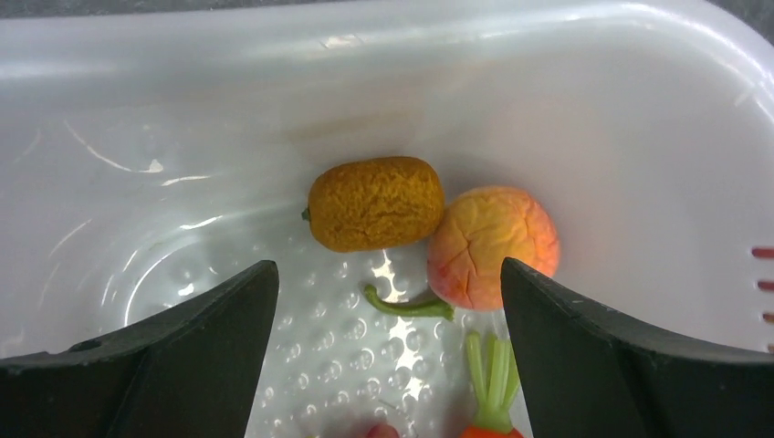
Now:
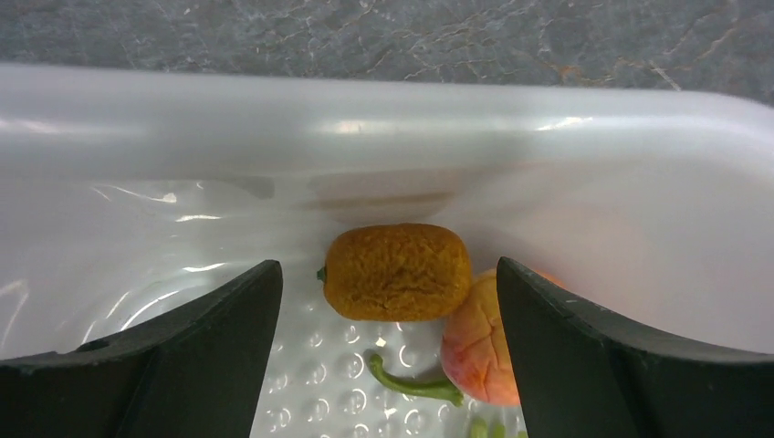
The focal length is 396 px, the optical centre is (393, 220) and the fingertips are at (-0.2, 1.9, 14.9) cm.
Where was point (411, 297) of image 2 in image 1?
[388, 221]
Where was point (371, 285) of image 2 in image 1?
[351, 215]
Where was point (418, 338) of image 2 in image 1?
[408, 266]
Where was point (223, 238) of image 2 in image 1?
[210, 194]
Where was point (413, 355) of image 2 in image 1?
[405, 282]
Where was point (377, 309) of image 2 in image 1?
[359, 236]
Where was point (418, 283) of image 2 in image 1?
[393, 208]
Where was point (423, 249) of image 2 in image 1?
[394, 177]
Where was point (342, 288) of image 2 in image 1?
[325, 222]
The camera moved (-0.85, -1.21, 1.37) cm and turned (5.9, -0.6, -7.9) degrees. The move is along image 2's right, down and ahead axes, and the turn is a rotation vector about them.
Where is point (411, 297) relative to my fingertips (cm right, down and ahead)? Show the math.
Match in image 1: (388, 221)
Lens distortion: small
Corrected for the turn = (388, 221) rotated by (-5.9, 0.6, 7.9) degrees = (389, 261)
Disparity in y = 261 - 297 = -36 px
Pixels from centre = 261 - 220 = 41 px
Depth = (focal length * move down - pixels from centre * move ahead) / disparity = (396 * (-1.21) - 41 * 1.37) / (-36) = (-479.16 - 56.17) / (-36) = -535.33 / (-36) = 14.9 cm
Right of the camera = (x - centre x) * depth / focal length = (411 - 393) * 14.9 / 396 = 0.7 cm
Down from the camera = (y - centre y) * depth / focal length = (297 - 220) * 14.9 / 396 = 2.9 cm
Offset = (right, down, depth) - fingertips = (0.7, 2.9, 14.9) - (-0.2, 1.9, 14.9) = (0.9, 1.0, 0.0) cm
Would the fingertips close on that exact spot? yes
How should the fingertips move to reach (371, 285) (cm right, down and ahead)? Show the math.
Match in image 1: (351, 215)
Lens distortion: small
Corrected for the turn = (351, 215) rotated by (-5.9, 0.6, 7.9) degrees = (353, 250)
Disparity in y = 250 - 285 = -35 px
Pixels from centre = 250 - 220 = 30 px
Depth = (focal length * move down - pixels from centre * move ahead) / disparity = (396 * (-1.21) - 30 * 1.37) / (-35) = (-479.16 - 41.1) / (-35) = -520.26 / (-35) = 14.9 cm
Right of the camera = (x - centre x) * depth / focal length = (371 - 393) * 14.9 / 396 = -0.8 cm
Down from the camera = (y - centre y) * depth / focal length = (285 - 220) * 14.9 / 396 = 2.4 cm
Offset = (right, down, depth) - fingertips = (-0.8, 2.4, 14.9) - (-0.2, 1.9, 14.9) = (-0.6, 0.5, 0.0) cm
Would the fingertips close on that exact spot? yes
